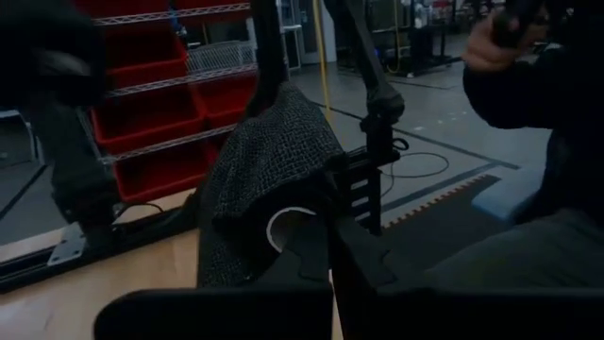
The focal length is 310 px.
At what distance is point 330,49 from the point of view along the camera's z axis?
20.109ft

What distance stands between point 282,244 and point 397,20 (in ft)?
19.412

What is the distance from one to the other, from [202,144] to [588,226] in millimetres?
1872

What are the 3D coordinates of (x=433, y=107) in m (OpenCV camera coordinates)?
(1.629, -0.823, 3.824)

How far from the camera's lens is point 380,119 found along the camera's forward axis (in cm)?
68.3

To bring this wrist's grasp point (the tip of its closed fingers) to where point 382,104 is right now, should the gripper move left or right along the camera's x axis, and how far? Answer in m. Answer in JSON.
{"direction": "right", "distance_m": 0.160}

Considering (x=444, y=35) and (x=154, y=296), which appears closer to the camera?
(x=154, y=296)

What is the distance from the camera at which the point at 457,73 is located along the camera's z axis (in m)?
5.331

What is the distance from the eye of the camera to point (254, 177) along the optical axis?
0.116 metres

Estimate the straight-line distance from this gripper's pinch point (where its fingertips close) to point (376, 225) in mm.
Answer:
692

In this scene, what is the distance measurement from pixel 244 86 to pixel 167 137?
0.670 m

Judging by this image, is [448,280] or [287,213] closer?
[287,213]

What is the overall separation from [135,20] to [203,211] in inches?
71.17

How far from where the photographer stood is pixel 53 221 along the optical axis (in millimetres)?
2427

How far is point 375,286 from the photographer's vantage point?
60 millimetres

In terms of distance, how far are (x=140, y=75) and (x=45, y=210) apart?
6.178 feet

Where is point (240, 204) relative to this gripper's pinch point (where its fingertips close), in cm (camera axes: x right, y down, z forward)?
(-3.4, -0.7, 0.4)

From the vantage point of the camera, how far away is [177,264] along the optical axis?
1.643 ft

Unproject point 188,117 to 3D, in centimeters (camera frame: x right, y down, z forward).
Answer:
(-73.5, -35.0, 193.6)

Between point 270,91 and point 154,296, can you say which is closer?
point 154,296

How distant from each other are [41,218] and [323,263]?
326.8 centimetres

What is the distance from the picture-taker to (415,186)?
214.7cm

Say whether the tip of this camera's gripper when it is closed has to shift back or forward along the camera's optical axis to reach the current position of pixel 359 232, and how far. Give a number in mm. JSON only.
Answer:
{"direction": "back", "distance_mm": 24}

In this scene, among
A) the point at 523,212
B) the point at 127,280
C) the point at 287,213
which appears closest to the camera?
the point at 287,213

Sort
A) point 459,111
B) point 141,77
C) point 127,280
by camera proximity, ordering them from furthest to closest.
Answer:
point 459,111 > point 141,77 > point 127,280

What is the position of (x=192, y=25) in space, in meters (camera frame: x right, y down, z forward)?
(-0.648, -0.849, 1.756)

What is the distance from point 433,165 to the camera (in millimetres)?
2402
